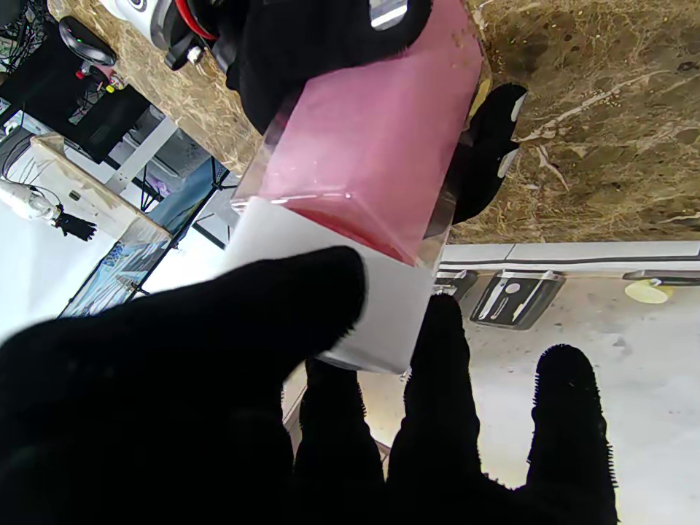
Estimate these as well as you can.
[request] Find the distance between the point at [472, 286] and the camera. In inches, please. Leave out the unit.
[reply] 25.6
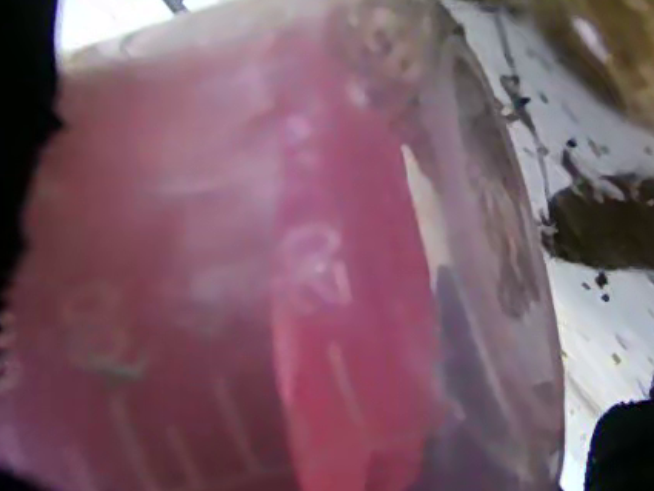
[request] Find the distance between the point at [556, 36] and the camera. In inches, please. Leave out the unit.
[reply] 3.3
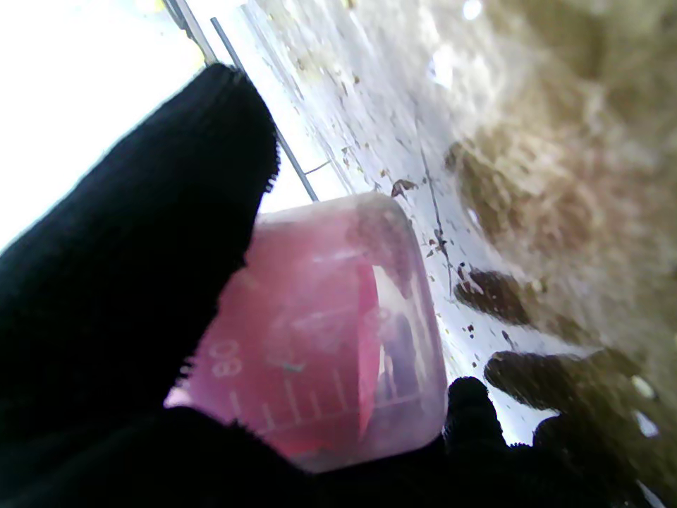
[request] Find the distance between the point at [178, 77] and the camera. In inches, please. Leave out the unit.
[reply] 20.2
